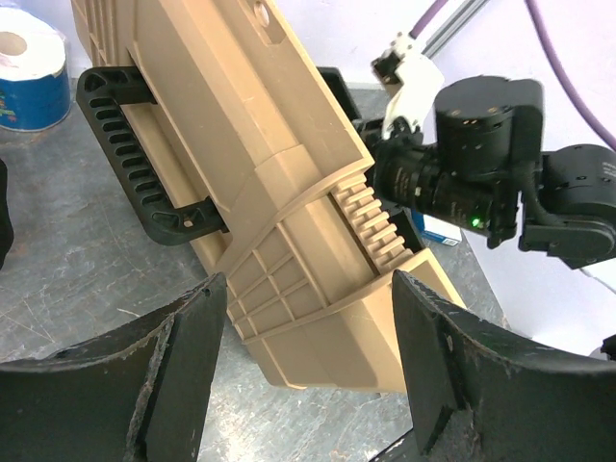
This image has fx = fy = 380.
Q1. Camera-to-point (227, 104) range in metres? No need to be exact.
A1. 0.21 metres

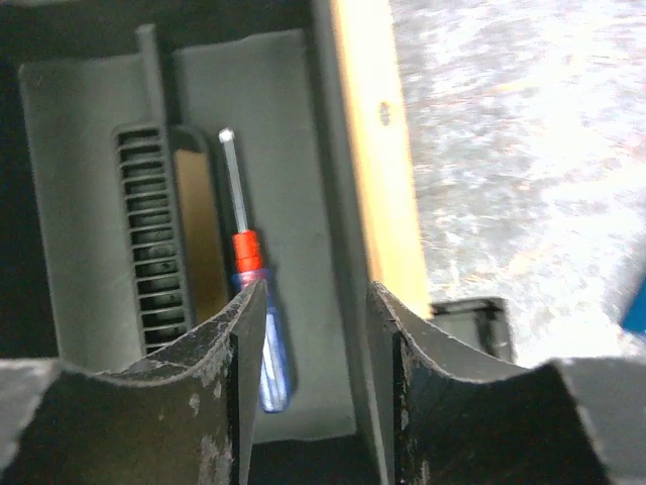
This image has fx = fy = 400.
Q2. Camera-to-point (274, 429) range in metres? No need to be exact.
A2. 0.24 metres

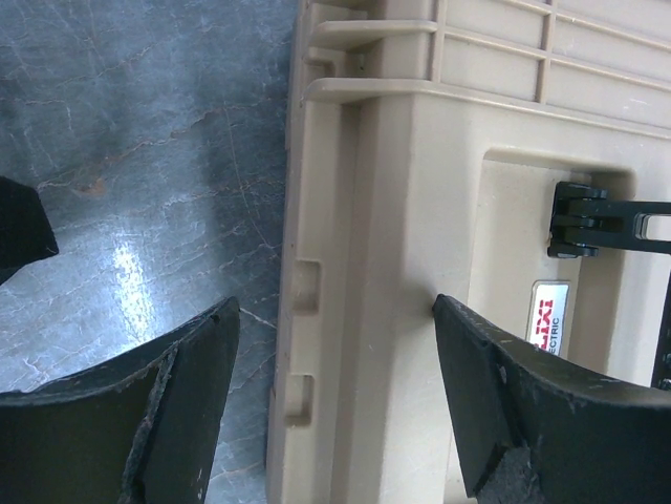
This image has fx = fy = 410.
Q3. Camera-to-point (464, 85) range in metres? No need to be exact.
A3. 0.14 metres

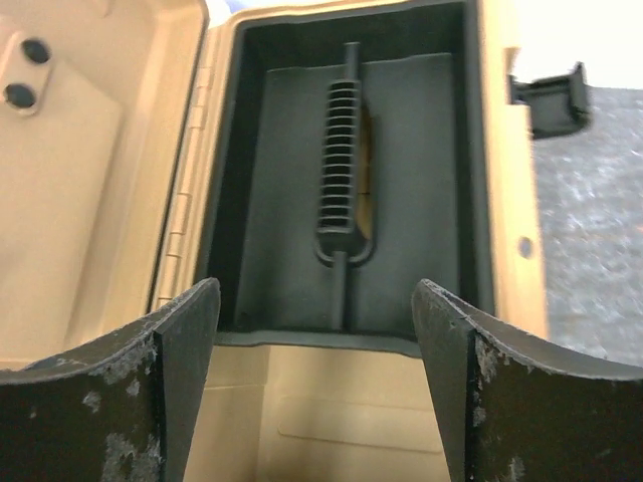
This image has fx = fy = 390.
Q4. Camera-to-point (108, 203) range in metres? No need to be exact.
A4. 0.27 metres

